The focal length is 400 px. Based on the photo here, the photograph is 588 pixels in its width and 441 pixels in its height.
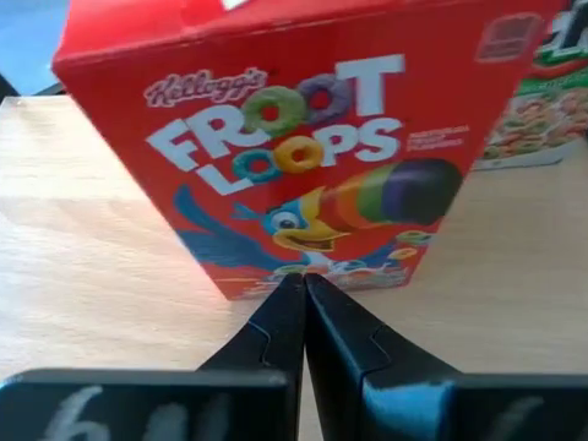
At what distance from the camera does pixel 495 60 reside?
0.06m

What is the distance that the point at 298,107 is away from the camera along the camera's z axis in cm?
6.5

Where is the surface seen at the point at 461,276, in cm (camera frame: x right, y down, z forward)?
(6.5, 2.2, 15.8)

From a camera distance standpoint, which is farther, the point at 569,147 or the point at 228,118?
the point at 569,147

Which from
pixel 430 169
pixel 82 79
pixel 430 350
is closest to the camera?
pixel 82 79

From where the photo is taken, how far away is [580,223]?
16.5 centimetres

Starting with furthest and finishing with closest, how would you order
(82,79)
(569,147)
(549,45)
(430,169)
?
1. (569,147)
2. (549,45)
3. (430,169)
4. (82,79)

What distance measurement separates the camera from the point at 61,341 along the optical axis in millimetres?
156

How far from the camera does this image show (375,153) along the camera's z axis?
0.257 feet

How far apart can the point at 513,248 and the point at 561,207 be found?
0.095ft

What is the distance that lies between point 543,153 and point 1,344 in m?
0.24

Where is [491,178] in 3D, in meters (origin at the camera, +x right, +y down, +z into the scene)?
(0.086, -0.018, 0.178)

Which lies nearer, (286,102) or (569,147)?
(286,102)

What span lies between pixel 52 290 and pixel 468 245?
0.18m

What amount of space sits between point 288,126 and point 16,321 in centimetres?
16.1

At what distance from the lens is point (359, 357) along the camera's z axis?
0.06 meters

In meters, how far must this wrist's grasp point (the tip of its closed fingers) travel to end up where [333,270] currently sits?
0.03

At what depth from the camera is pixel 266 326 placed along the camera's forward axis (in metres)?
0.07

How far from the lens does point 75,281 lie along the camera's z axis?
169 mm

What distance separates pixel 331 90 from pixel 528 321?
131 mm

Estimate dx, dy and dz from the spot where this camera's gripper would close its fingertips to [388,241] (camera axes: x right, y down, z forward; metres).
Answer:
(0.024, -0.014, 0.007)

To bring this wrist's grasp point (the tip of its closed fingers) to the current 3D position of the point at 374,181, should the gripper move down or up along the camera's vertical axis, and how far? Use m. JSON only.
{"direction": "up", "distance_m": 0.029}

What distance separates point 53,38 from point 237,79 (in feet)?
7.07

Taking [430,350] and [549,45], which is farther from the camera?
[430,350]

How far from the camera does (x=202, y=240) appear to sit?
0.345ft

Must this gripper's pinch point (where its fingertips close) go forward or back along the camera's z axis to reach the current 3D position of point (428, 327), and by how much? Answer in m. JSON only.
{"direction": "forward", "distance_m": 0.040}

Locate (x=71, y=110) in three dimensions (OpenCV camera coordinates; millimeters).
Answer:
(-127, -63, 219)
